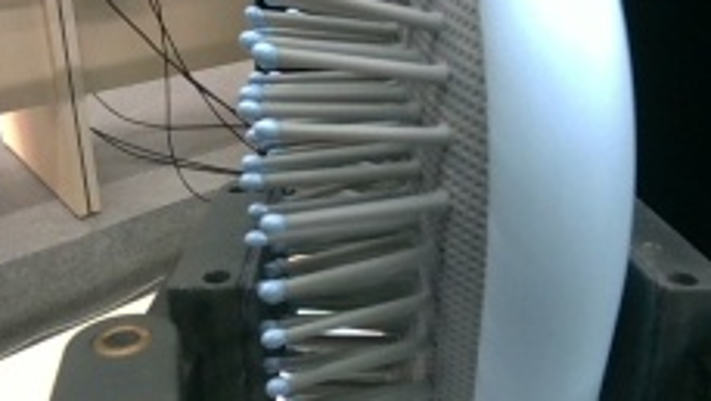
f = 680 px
Question: How far away does the surface at (169,216) sit from the point where this was shot?
1. 5.8 ft 2. 3.6 ft 3. 9.5 ft 4. 15.4 ft
Answer: 1. 5.8 ft

Question: Estimate depth: the surface at (253,259).
1. 0.3 ft 2. 0.1 ft 3. 0.2 ft
Answer: 1. 0.3 ft

Question: Quick sanity check: the surface at (107,178) more than 3 ft out from the camera?
1. Yes 2. No
Answer: 1. Yes

